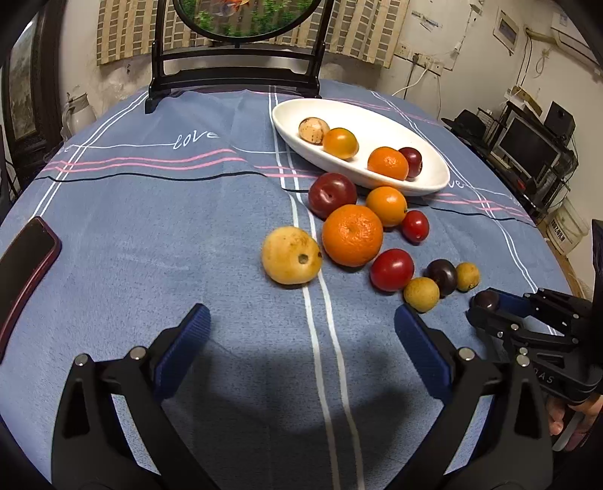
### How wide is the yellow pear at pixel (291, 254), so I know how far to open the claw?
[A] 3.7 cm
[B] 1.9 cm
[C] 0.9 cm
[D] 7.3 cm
[A] 3.7 cm

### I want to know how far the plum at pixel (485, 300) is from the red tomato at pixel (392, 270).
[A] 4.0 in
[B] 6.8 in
[A] 4.0 in

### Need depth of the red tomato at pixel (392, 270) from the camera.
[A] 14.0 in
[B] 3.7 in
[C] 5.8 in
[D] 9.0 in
[C] 5.8 in

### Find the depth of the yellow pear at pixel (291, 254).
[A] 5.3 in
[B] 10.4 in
[A] 5.3 in

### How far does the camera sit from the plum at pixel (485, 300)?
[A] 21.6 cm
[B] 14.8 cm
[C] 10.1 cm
[B] 14.8 cm

